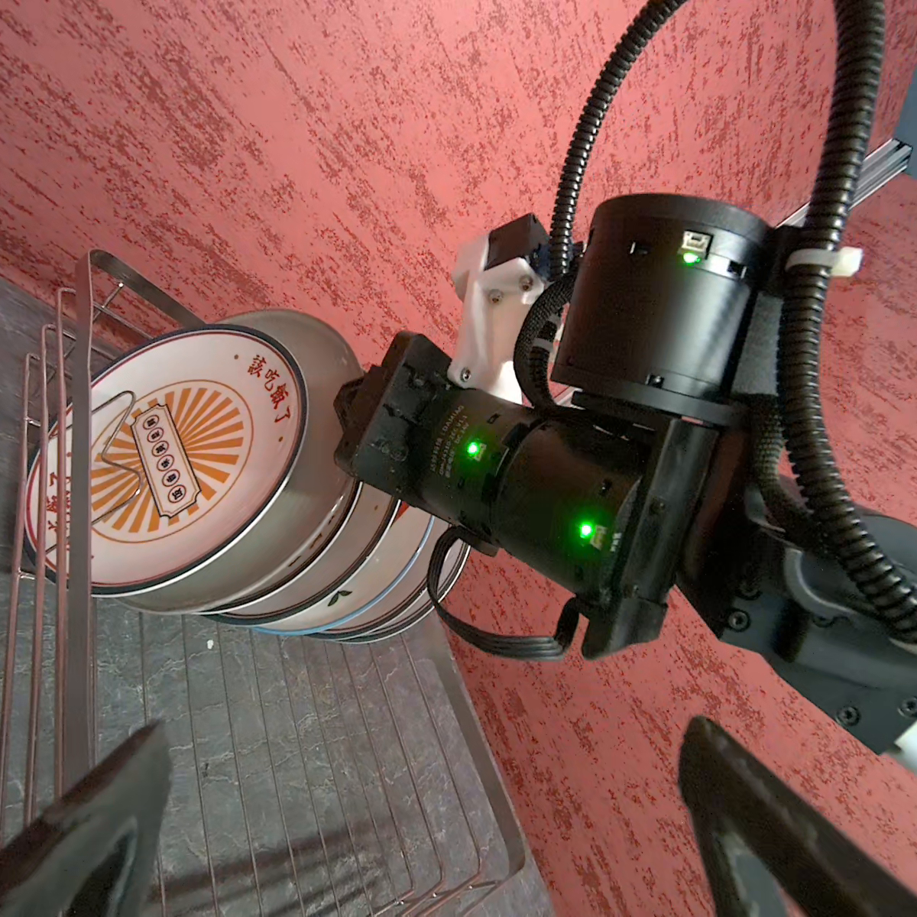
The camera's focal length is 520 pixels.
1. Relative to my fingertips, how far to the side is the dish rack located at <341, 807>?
Left 6.2 cm
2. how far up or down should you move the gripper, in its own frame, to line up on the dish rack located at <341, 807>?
Down 32.0 cm
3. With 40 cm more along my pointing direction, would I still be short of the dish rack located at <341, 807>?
No
